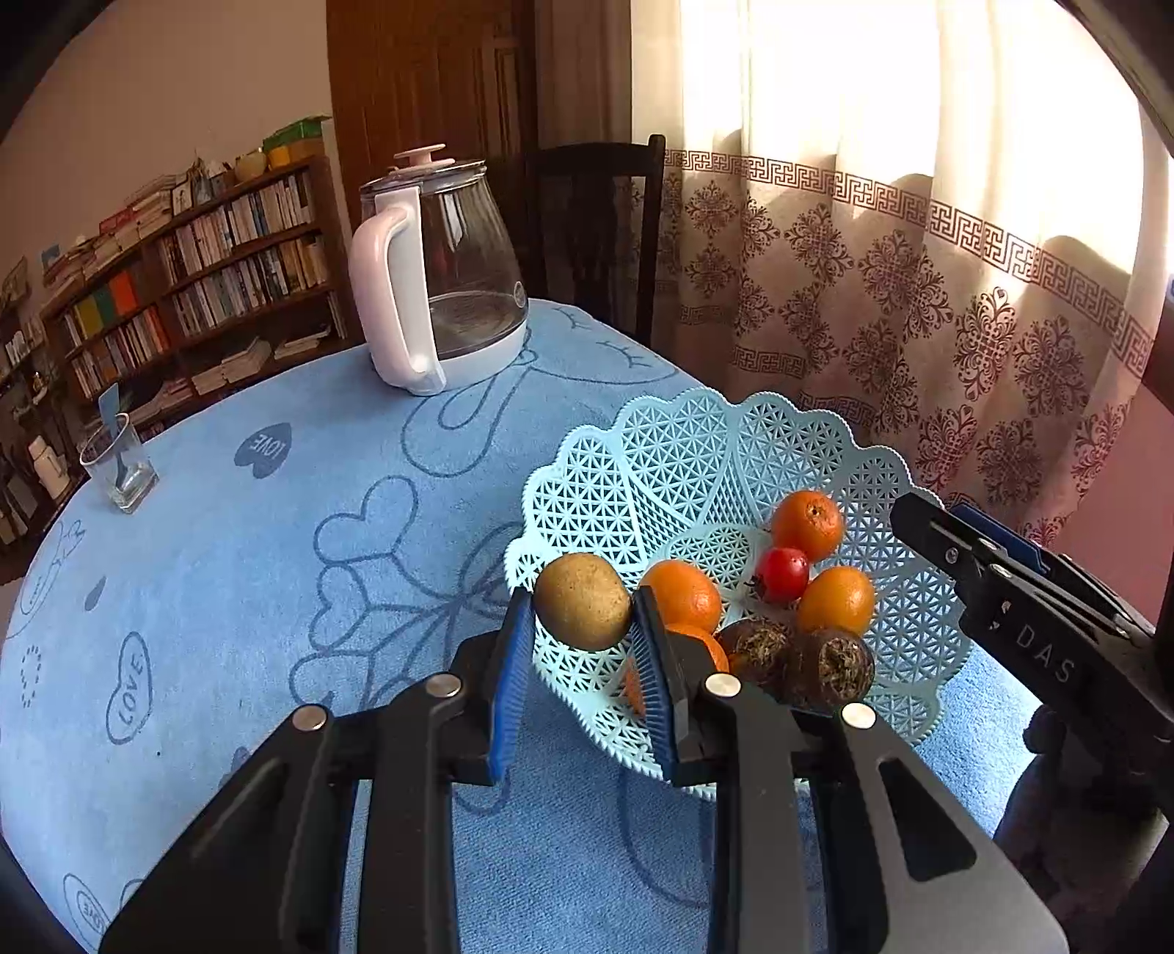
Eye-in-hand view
1. How wide do my fingers need to spread to hold the round brown-green kiwi-like fruit near (580, 597) in m? Just the number.
0.023
2. depth from camera for the pale blue lattice fruit basket
I need it in m. Just the number.
0.258
3. how far the white handle near (389, 282) from the round brown-green kiwi-like fruit near (580, 597)
I need it in m. Just the number.
0.252
4. Can you tell how far the round brown-green kiwi-like fruit near (580, 597) is from the camera in m? Just the number.
0.108
